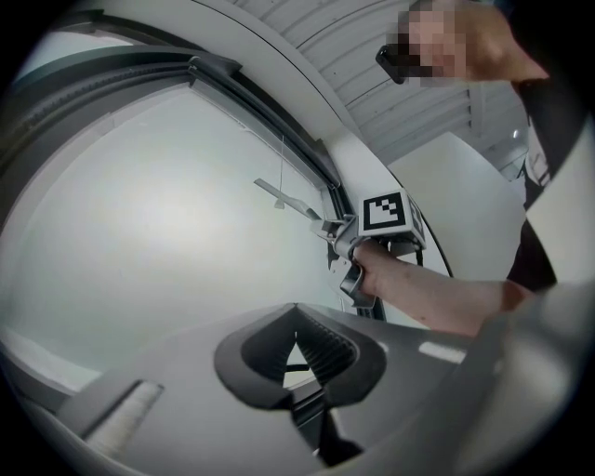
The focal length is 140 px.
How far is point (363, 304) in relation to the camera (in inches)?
7.26

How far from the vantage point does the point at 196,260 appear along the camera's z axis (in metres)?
0.178

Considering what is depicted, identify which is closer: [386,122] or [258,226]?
[258,226]

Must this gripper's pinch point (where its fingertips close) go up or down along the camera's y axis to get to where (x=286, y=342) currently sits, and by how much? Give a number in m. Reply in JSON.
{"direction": "down", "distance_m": 0.025}

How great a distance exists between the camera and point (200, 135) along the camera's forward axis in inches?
10.30

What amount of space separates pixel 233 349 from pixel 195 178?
28.8 cm

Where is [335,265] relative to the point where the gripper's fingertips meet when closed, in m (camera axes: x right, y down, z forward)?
(0.051, -0.009, 0.098)

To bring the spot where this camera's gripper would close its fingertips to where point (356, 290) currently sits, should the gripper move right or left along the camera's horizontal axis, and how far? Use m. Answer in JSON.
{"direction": "right", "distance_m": 0.077}

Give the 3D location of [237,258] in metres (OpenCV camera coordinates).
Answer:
(-0.102, 0.039, 0.232)

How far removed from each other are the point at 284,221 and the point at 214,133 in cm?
32.0

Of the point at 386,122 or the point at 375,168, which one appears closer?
the point at 375,168

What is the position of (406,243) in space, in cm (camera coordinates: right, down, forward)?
(16.2, 1.0, 17.5)

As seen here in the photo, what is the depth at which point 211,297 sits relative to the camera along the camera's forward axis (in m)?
0.172

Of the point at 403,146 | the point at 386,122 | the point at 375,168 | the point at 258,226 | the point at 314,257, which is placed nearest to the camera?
the point at 258,226

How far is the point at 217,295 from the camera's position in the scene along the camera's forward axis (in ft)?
0.589

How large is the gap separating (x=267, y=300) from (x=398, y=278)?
21.2 cm

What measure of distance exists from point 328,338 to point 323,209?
2.039 ft

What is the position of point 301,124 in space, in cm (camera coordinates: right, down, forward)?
(4.6, -95.3, 100.3)

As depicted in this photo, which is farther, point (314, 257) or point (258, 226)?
point (314, 257)

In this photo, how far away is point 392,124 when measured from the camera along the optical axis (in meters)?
1.187

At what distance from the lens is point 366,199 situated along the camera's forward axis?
7.10 inches

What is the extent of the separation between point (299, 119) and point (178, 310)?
1369mm

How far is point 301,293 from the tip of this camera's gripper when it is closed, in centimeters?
22.1

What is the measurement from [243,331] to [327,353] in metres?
0.051

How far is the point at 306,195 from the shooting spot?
1.889ft

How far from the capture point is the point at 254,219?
300mm

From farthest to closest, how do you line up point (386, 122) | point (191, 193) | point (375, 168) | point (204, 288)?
point (386, 122) → point (375, 168) → point (191, 193) → point (204, 288)
